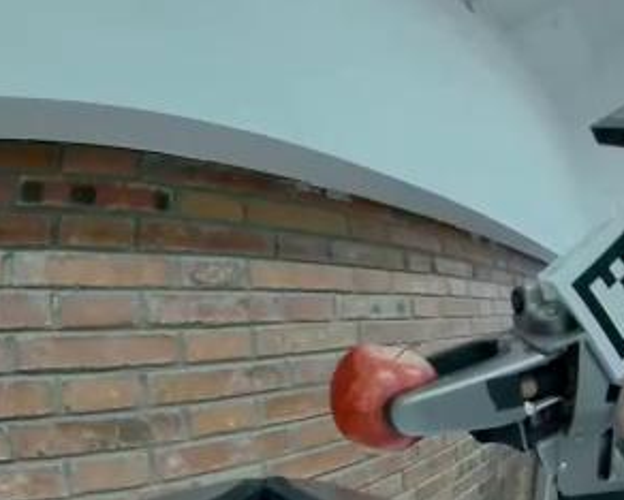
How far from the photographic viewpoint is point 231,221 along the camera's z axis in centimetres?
53.4

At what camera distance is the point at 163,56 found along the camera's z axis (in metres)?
0.376

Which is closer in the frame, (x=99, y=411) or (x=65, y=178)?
(x=99, y=411)

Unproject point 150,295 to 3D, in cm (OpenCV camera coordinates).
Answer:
(-22.9, 5.8, 42.2)

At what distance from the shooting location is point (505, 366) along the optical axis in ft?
0.506

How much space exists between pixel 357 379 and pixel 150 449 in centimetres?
35.6

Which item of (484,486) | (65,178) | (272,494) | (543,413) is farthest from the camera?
(484,486)

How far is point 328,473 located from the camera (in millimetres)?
510

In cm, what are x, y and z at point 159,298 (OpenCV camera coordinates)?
(-21.9, 6.3, 42.8)

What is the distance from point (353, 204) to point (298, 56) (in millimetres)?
316

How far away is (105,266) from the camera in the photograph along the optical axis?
395mm

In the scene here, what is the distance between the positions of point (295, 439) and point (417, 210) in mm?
572

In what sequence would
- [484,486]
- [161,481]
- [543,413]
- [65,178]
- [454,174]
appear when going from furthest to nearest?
1. [484,486]
2. [454,174]
3. [65,178]
4. [161,481]
5. [543,413]

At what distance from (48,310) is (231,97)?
37.2 centimetres

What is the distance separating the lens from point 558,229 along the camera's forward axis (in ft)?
4.540

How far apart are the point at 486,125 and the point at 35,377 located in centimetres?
126.9

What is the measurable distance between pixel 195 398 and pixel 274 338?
6.57 inches

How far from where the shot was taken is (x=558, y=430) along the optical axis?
0.152 metres

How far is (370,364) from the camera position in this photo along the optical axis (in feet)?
0.649

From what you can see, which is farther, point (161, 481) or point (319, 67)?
point (319, 67)

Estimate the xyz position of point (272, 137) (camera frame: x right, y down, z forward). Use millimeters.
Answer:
(-52, -157, 453)

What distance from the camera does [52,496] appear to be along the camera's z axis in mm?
253

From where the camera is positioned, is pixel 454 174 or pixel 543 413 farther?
pixel 454 174
